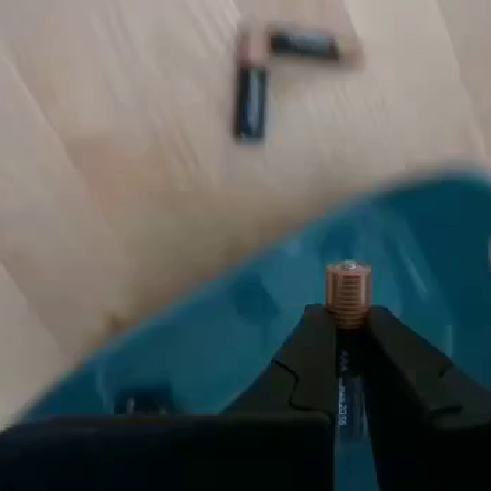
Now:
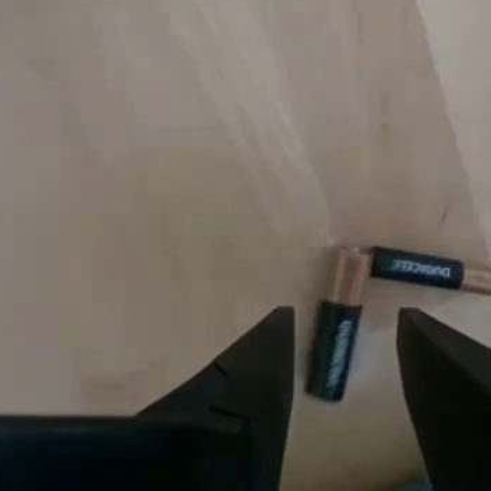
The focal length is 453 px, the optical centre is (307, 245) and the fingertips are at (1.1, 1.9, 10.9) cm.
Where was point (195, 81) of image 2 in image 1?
out of view
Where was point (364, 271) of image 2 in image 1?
[265, 44]
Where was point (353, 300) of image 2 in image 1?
[259, 64]
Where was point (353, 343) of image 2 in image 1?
[264, 101]
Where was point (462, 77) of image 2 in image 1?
out of view
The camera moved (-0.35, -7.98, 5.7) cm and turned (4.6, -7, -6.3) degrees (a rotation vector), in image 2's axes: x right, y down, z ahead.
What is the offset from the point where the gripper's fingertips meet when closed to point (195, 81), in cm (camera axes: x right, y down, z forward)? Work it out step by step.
Match in image 1: out of view, so can't triangulate
Depth by eye ≈ 13.6 cm
Right of the camera = (x - centre x) · depth / focal length = (195 - 307) · 13.6 / 453 = -3.4 cm
Down from the camera = (y - centre y) · depth / focal length = (81 - 245) · 13.6 / 453 = -4.9 cm
From the fingertips = (right, down, depth) - fingertips = (-3.4, -4.9, 13.6) - (1.1, 1.9, 10.9) = (-4.5, -6.8, 2.7) cm
Between the fingers? no
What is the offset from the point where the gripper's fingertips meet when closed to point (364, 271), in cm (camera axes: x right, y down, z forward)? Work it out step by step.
Match in image 1: (265, 44)
Lens distortion: small
Without the rotation = (265, 44) rotated by (-4.6, 7, 6.3) degrees = (340, 86)
Disparity in y = 86 - 271 = -185 px
Pixels from centre = 86 - 245 = -159 px
Depth = (focal length · move down - pixels from centre · move ahead) / disparity = (453 · (-7.98) - (-159) · 5.7) / (-185) = (-3614.94 - (-906.3)) / (-185) = -2708.64 / (-185) = 14.6 cm
Right of the camera = (x - centre x) · depth / focal length = (364 - 307) · 14.6 / 453 = 1.8 cm
Down from the camera = (y - centre y) · depth / focal length = (271 - 245) · 14.6 / 453 = 0.8 cm
From the fingertips = (right, down, depth) - fingertips = (1.8, 0.8, 14.6) - (1.1, 1.9, 10.9) = (0.7, -1.1, 3.7) cm
Between the fingers? no
